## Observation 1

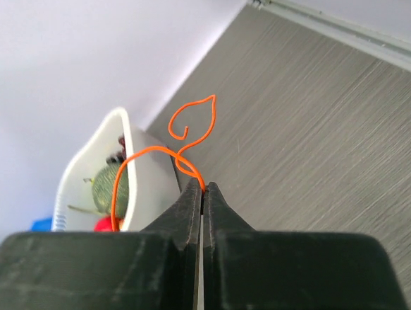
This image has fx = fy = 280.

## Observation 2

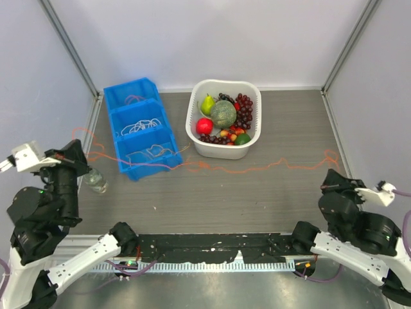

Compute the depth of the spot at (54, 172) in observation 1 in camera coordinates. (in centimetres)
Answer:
81.3cm
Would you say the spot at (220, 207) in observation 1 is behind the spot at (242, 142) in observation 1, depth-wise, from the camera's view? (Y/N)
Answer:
N
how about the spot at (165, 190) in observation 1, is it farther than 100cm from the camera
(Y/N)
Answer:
N
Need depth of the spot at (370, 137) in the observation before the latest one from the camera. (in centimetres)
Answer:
35.3cm
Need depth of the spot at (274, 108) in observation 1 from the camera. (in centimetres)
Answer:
48.6cm
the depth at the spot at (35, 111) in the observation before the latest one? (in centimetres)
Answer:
69.2cm
